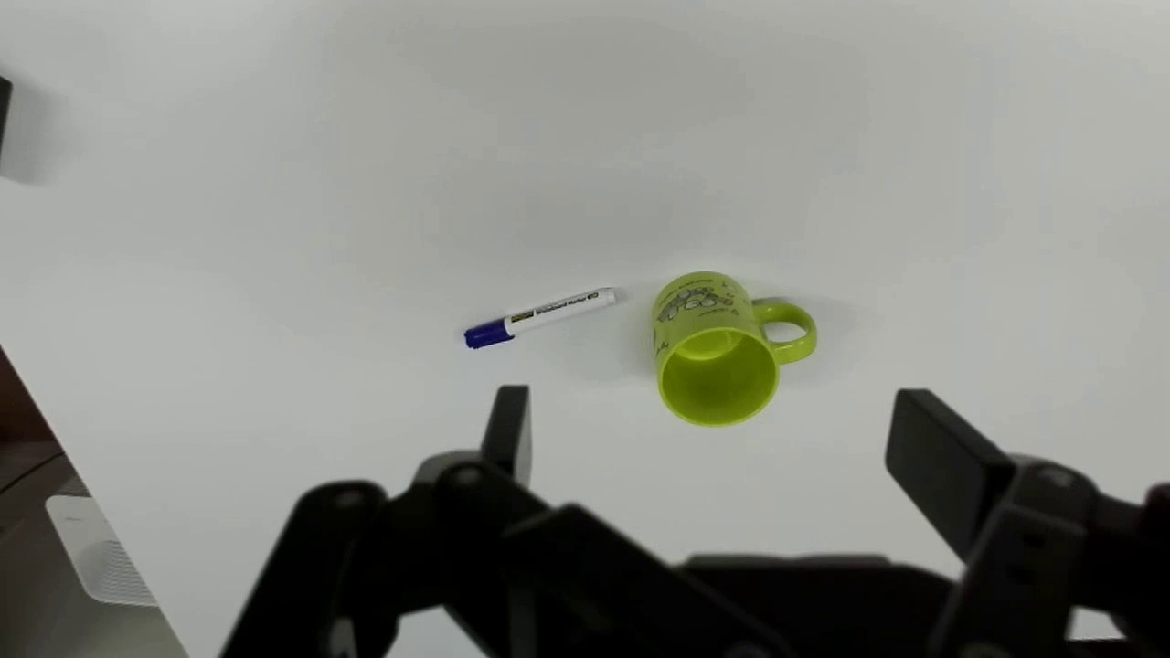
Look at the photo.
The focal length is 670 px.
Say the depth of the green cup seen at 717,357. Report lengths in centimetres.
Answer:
56.1 centimetres.
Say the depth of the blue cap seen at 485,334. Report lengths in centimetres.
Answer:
56.0 centimetres.
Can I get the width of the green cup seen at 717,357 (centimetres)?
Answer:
10.2 centimetres.
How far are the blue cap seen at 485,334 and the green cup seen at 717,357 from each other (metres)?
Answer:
0.194 metres.
